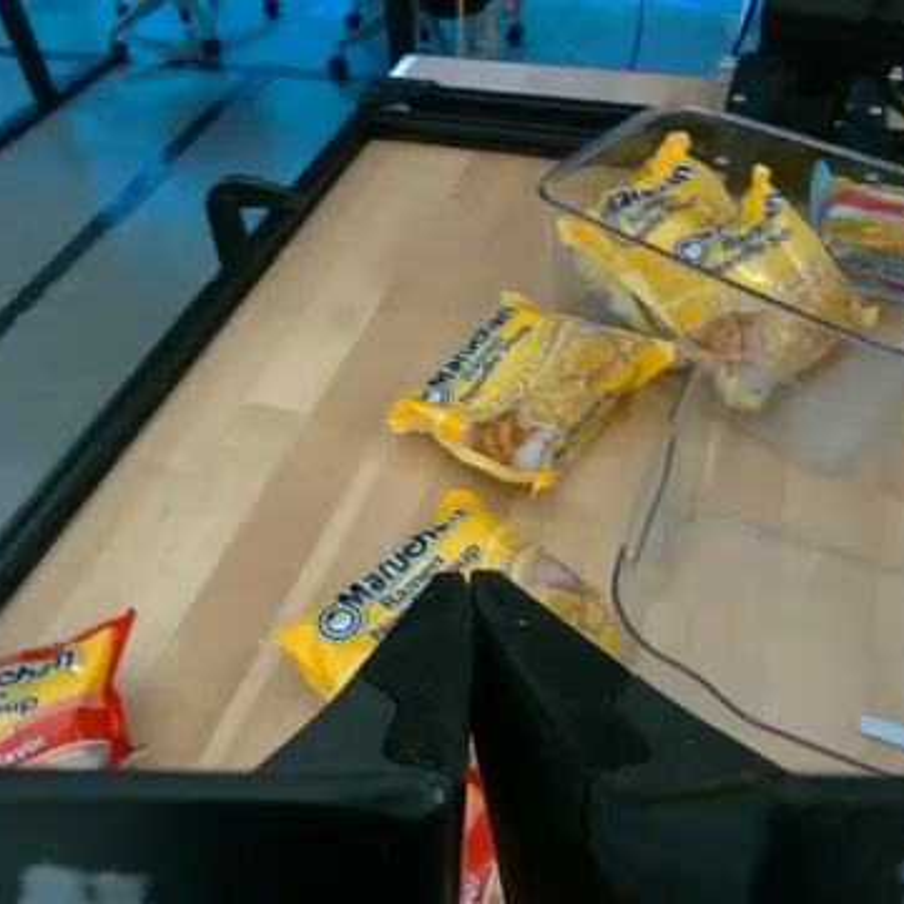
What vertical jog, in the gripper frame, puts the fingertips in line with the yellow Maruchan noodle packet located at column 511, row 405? 7.2cm down.
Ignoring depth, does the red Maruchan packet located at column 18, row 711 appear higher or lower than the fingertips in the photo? Lower.
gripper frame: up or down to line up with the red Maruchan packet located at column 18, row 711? Down.
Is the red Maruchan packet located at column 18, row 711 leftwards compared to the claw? Yes.
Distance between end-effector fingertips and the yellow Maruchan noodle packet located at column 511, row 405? 36.0cm.
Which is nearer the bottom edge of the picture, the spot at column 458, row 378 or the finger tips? The finger tips.
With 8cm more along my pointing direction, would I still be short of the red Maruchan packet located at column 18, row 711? Yes.
